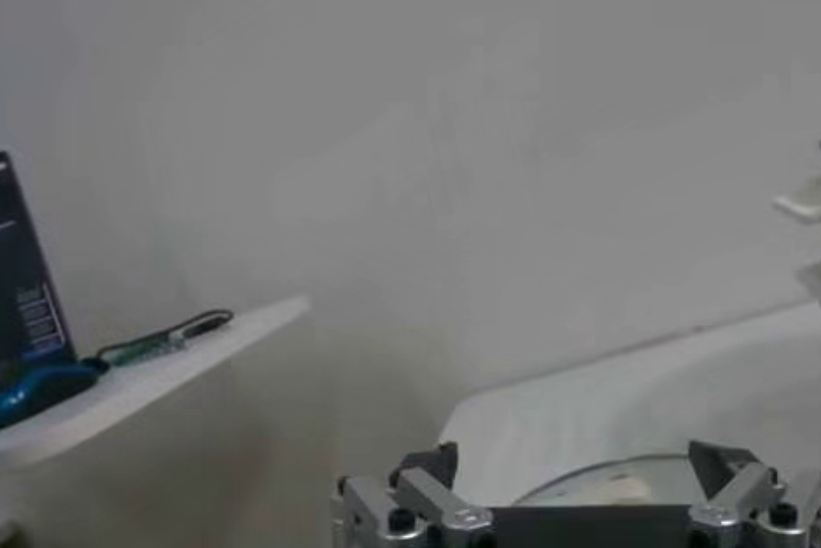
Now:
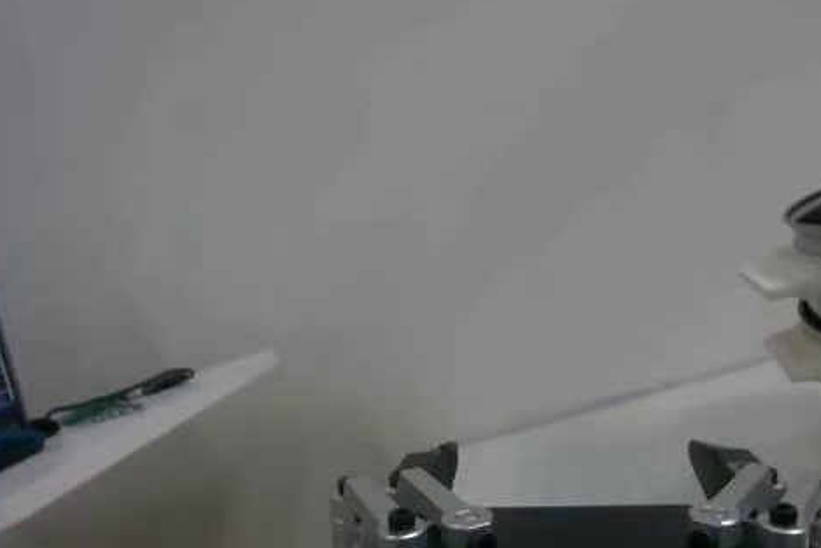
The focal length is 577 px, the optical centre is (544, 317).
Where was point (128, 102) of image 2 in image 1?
[156, 48]
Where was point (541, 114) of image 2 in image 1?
[568, 52]
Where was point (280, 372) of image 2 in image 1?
[313, 317]
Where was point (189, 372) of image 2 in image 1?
[228, 314]
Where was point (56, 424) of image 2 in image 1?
[106, 363]
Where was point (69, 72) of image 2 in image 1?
[96, 19]
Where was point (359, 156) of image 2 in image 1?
[385, 100]
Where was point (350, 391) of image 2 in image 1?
[381, 336]
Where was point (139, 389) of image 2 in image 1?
[181, 329]
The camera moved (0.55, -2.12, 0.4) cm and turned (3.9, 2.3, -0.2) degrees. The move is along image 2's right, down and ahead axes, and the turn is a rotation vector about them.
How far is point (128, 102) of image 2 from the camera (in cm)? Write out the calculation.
Same point in image 1: (156, 48)
Lens distortion: small
With the camera's turn undone = (156, 48) rotated by (-3.9, -2.3, 0.2) degrees = (134, 86)
Shift in y = 86 - 102 = -16 px
Pixels from centre = 86 - 317 = -231 px
Depth = (focal length · move down - pixels from centre · move ahead) / shift = (577 · (-2.12) - (-231) · 0.4) / (-16) = (-1223.24 - (-92.4)) / (-16) = -1130.84 / (-16) = 70.7 cm
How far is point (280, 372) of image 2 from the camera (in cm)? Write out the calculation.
Same point in image 1: (313, 317)
Lens distortion: small
With the camera's turn undone = (313, 317) rotated by (-3.9, -2.3, 0.2) degrees = (285, 356)
Shift in y = 356 - 372 = -16 px
Pixels from centre = 356 - 317 = 39 px
Depth = (focal length · move down - pixels from centre · move ahead) / shift = (577 · (-2.12) - 39 · 0.4) / (-16) = (-1223.24 - 15.6) / (-16) = -1238.84 / (-16) = 77.4 cm
